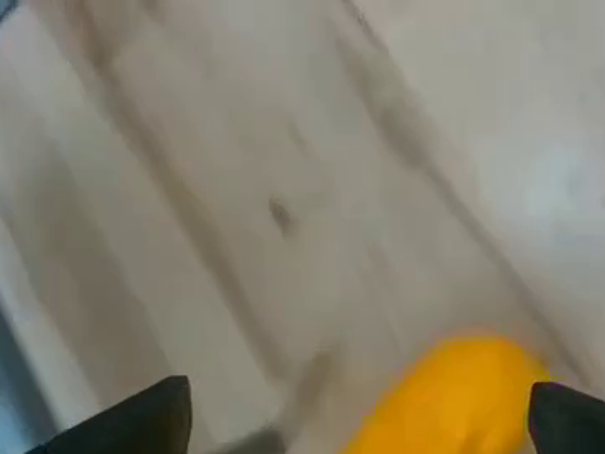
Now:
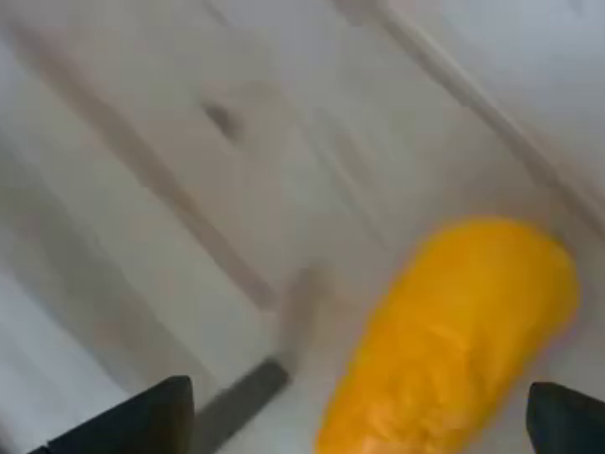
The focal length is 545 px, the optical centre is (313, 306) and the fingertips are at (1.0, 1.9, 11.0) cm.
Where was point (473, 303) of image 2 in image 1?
[469, 402]
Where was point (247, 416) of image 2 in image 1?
out of view
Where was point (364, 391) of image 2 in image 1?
out of view
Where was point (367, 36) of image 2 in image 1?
[412, 179]
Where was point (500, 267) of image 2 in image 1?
[496, 374]
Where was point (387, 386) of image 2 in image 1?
out of view
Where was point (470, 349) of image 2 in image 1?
[463, 437]
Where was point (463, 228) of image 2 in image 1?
[466, 340]
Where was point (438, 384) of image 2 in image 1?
out of view
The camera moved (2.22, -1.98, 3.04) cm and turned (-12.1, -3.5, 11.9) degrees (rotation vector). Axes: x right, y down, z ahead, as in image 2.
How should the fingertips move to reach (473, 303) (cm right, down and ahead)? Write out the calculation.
In image 1: (469, 402)
Lens distortion: small
Corrected for the turn = (469, 402) rotated by (12.1, 3.5, -11.9) degrees = (509, 249)
Disparity in y = 249 - 303 = -54 px
Pixels from centre = 249 - 306 = -57 px
Depth = (focal length * move down - pixels from centre * move ahead) / disparity = (545 * (-1.98) - (-57) * 3.04) / (-54) = (-1079.1 - (-173.28)) / (-54) = -905.82 / (-54) = 16.8 cm
Right of the camera = (x - centre x) * depth / focal length = (473 - 313) * 16.8 / 545 = 4.9 cm
Down from the camera = (y - centre y) * depth / focal length = (303 - 306) * 16.8 / 545 = -0.1 cm
Offset = (right, down, depth) - fingertips = (4.9, -0.1, 16.8) - (1.0, 1.9, 11.0) = (3.9, -2.0, 5.8) cm
Would closing now pinch that exact spot? no
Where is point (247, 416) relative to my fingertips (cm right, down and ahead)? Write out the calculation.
In image 1: out of view, so can't triangulate
Depth ~ 21.0 cm
Right of the camera = (x - centre x) * depth / focal length = (247 - 313) * 21.0 / 545 = -2.5 cm
Down from the camera = (y - centre y) * depth / focal length = (416 - 306) * 21.0 / 545 = 4.2 cm
Offset = (right, down, depth) - fingertips = (-2.5, 4.2, 21.0) - (1.0, 1.9, 11.0) = (-3.5, 2.3, 10.0) cm
Would closing now pinch that exact spot? no
